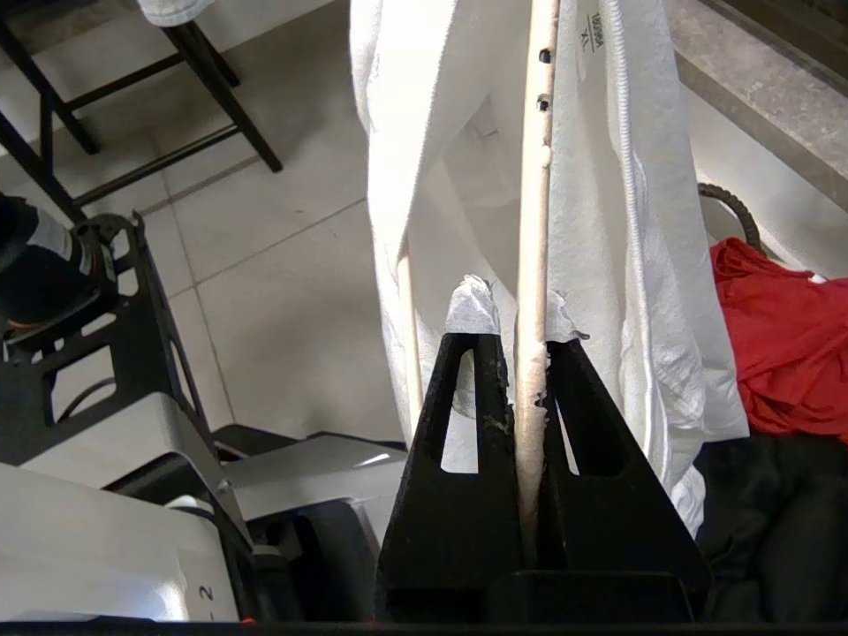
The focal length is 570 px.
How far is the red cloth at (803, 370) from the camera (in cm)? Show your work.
True size ≈ 13.0 cm
Endpoints: (788, 431), (826, 282)
Size in pixels = √((826 − 788)² + (431 − 282)²) = 154 px
Depth = focal length × true size / size in pixels = 570 × 13.0 / 154 = 48.1 cm
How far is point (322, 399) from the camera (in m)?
1.02
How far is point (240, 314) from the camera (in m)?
1.17
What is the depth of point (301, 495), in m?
0.62
